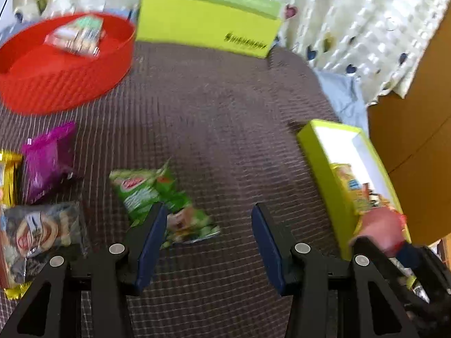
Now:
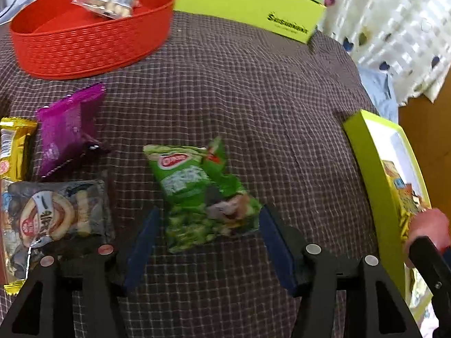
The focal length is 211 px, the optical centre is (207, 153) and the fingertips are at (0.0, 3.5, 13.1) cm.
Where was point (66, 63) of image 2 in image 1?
[43, 101]
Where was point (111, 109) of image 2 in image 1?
[82, 140]
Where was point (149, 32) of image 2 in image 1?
[112, 69]
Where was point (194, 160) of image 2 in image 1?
[149, 182]
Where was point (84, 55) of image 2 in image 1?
[58, 94]
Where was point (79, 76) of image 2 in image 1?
[54, 111]
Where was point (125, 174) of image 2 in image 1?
[97, 196]
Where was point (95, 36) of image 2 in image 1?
[66, 77]
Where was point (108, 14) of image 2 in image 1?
[76, 50]
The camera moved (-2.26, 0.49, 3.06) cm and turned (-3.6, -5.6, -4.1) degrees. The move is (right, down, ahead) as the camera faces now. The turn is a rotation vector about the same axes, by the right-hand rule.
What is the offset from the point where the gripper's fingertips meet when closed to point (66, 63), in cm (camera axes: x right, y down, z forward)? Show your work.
Same point in image 1: (43, 101)
Lens distortion: too large to triangulate
Estimated depth ≈ 14.6 cm
Right of the camera ≈ -12.7 cm
Down from the camera ≈ -8.2 cm
From the fingertips = (right, down, depth) - fingertips = (-12.7, -8.2, 14.6) - (0.0, 3.5, 13.1) = (-12.7, -11.7, 1.5) cm
Is that point where the fingertips would close? no
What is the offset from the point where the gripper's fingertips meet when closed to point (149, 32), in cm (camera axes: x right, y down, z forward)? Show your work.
Same point in image 1: (112, 69)
Lens distortion: too large to triangulate
Estimated depth ≈ 17.8 cm
Right of the camera ≈ -5.7 cm
Down from the camera ≈ -12.0 cm
From the fingertips = (right, down, depth) - fingertips = (-5.7, -12.0, 17.8) - (0.0, 3.5, 13.1) = (-5.7, -15.5, 4.7) cm
Is that point where the fingertips would close? no
